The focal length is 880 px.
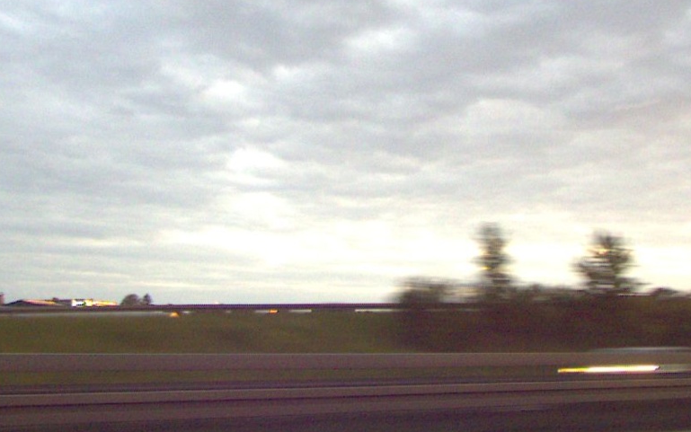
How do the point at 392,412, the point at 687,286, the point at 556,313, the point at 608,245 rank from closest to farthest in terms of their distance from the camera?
1. the point at 392,412
2. the point at 556,313
3. the point at 608,245
4. the point at 687,286

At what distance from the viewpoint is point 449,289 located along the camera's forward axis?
49.4m

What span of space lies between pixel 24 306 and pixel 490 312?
85.3 feet

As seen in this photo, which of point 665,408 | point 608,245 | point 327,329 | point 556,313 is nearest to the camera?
point 665,408

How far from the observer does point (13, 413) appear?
870 cm

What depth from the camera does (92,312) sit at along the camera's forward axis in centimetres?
4167

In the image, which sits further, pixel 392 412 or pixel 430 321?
pixel 430 321

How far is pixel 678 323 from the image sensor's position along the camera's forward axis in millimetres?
58779

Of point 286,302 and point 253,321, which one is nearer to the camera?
point 253,321

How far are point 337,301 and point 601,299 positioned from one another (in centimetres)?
1620

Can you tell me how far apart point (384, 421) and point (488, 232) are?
138 ft

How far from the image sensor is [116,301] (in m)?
43.0

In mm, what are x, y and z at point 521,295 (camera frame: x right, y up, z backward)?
(10616, -4635, -54000)

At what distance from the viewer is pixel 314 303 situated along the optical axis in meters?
50.9

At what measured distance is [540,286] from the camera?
2203 inches

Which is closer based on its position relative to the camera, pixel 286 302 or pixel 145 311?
pixel 145 311

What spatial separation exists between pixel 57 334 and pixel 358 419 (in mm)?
27128

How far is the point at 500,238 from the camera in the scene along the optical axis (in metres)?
55.4

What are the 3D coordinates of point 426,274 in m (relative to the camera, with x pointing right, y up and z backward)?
(4.45, -3.18, -49.53)

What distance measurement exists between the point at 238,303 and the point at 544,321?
727 inches

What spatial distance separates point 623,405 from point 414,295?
31009 mm

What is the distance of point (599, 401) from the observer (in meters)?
14.0

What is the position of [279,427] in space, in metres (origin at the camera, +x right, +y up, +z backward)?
(-0.98, -3.01, -12.82)
